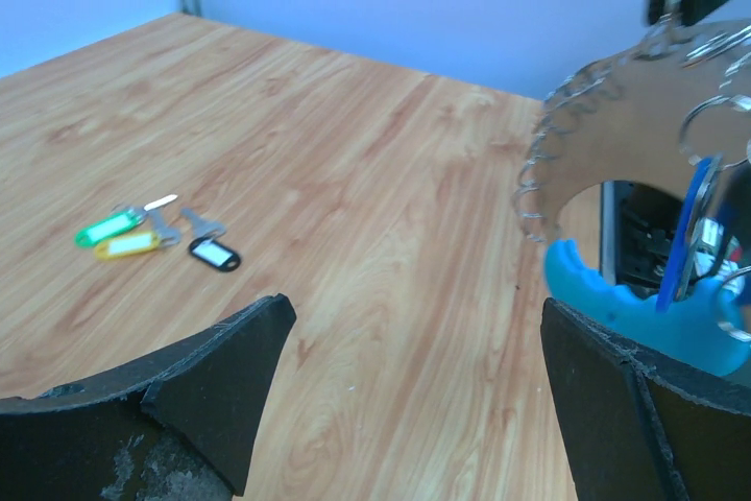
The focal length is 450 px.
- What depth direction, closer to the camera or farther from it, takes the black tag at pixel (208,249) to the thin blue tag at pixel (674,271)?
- Closer.
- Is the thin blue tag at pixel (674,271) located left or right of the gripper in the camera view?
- Right.
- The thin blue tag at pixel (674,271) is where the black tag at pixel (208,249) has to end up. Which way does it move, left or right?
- Right.
